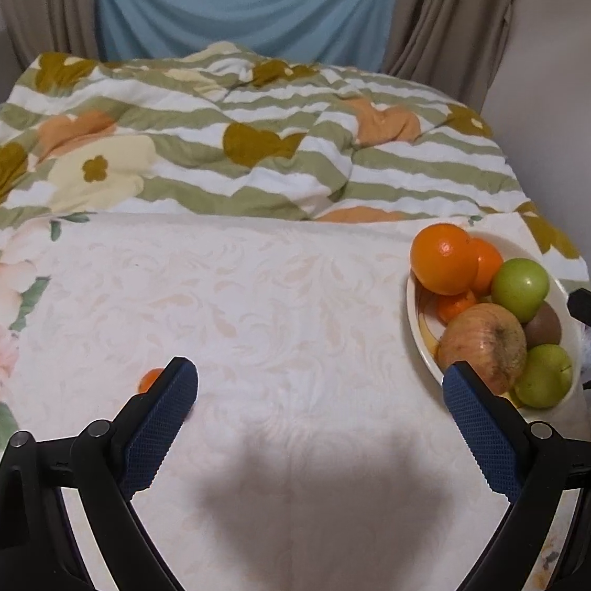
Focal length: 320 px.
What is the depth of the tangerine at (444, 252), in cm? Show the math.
Actual size ≈ 5.5 cm
Edge pixels: (444, 223), (444, 295)
Apparent size = 295 - 223 = 72 px
Depth = focal length * actual size / apparent size = 320 * 5.5 / 72 = 24.4 cm
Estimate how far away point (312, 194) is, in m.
0.543
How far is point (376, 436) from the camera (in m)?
0.214
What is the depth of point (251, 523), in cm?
16.6
